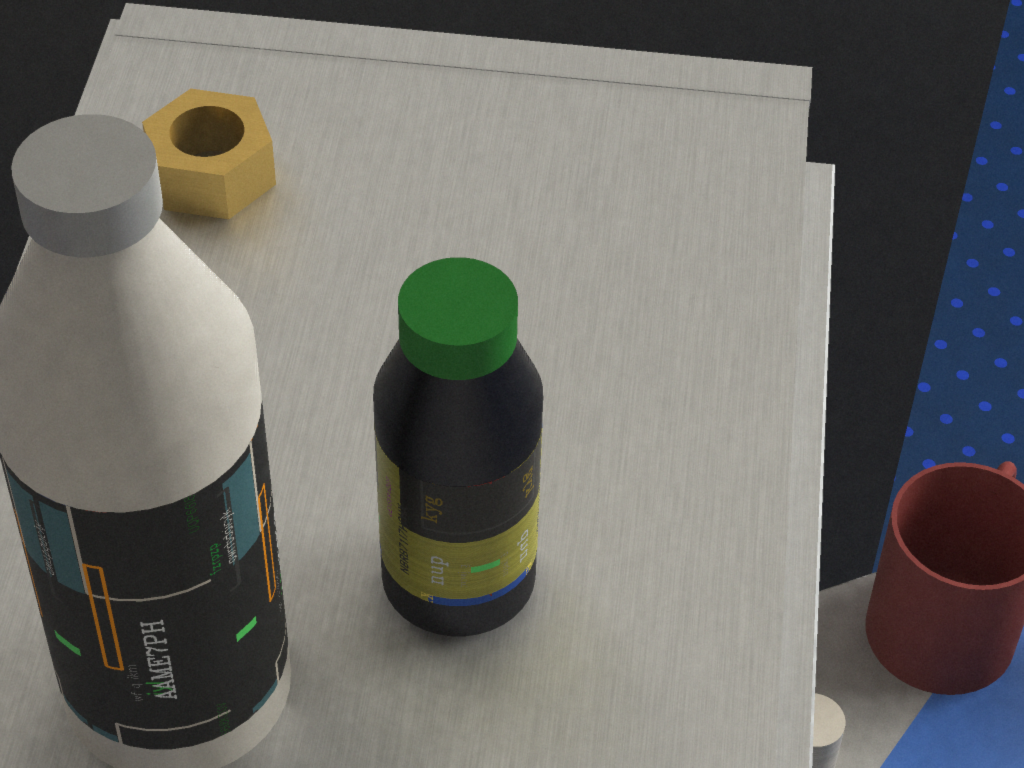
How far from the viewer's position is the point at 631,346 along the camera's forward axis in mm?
690

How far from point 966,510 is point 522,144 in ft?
2.10

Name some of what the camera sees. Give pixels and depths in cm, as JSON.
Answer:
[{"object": "nut", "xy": [211, 131], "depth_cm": 73.8}]

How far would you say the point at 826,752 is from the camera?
123.4 centimetres

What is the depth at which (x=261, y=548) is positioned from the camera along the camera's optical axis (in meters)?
0.54

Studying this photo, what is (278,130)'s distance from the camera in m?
0.75

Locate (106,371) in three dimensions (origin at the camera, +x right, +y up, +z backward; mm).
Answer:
(-88, 3, -474)

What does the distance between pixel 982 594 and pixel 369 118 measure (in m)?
0.60

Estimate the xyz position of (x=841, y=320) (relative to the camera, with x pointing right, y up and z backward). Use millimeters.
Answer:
(260, 50, -1723)

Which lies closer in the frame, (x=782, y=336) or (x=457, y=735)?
(x=457, y=735)

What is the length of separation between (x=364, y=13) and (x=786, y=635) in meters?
0.74

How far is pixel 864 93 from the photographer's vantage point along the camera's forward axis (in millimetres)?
1534

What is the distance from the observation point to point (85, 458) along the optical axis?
48.2 centimetres

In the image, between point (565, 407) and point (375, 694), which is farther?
point (565, 407)

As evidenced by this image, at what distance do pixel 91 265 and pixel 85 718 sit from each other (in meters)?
0.16

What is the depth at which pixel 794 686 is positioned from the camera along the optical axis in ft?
2.07

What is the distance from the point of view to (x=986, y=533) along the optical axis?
1.31 metres

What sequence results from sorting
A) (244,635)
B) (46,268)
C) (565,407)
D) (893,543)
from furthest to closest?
(893,543)
(565,407)
(244,635)
(46,268)
